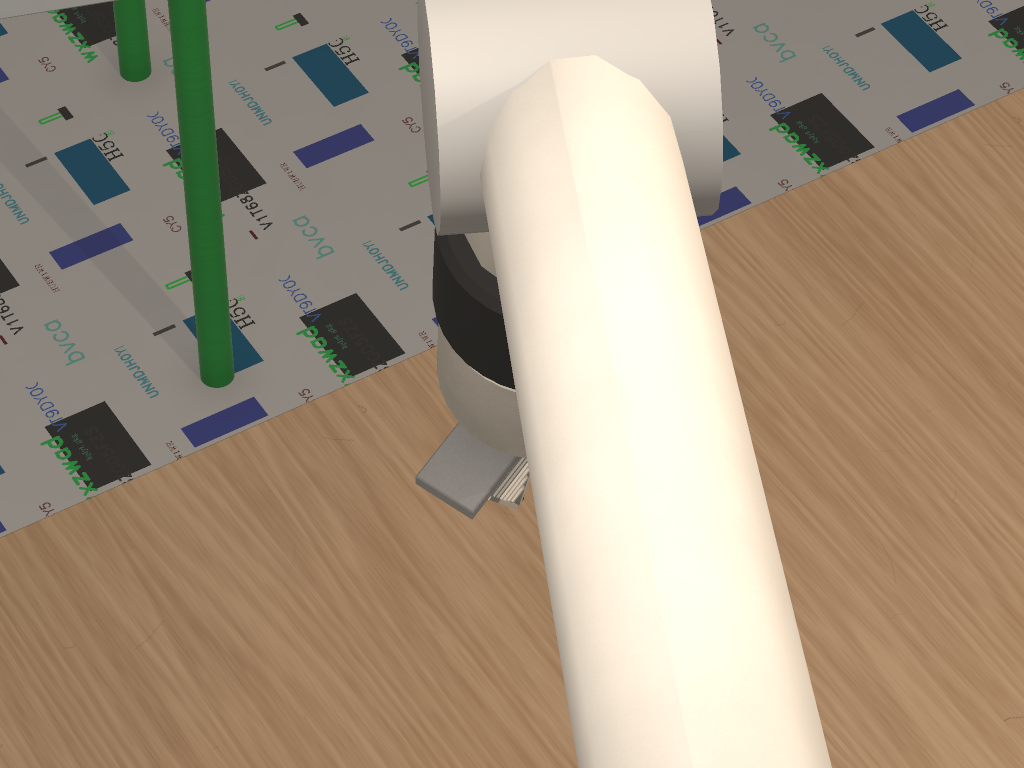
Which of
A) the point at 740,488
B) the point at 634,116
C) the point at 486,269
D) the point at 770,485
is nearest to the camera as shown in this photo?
the point at 740,488

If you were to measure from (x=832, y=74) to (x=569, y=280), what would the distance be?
240.1 cm

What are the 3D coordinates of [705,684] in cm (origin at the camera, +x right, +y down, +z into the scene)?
(4.4, 6.9, 87.2)

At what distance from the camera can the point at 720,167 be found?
1103 millimetres

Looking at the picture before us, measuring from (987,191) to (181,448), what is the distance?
1251 mm

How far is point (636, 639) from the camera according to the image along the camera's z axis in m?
0.891

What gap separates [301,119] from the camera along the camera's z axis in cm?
334.1

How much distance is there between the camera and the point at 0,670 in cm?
173.1

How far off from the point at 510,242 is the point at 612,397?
95 mm

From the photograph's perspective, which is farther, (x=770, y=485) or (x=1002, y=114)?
(x=1002, y=114)

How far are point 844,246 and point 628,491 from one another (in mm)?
999

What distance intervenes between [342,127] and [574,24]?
2.249m

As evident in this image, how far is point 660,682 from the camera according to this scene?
0.876m

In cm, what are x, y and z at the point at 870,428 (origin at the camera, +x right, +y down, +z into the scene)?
(17.2, 2.1, 183.2)

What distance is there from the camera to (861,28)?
3422 mm

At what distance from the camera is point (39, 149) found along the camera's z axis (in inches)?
130.50

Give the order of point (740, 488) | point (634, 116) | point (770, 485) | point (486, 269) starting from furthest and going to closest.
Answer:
1. point (770, 485)
2. point (486, 269)
3. point (634, 116)
4. point (740, 488)

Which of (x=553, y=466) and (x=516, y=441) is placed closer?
(x=553, y=466)

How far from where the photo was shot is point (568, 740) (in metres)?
1.704

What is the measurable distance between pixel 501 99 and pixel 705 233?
0.840 m

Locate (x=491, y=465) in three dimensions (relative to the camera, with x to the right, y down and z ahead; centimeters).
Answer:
(-0.7, 2.7, 126.2)

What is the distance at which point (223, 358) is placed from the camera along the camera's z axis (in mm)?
3100

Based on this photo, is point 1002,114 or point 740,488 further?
point 1002,114
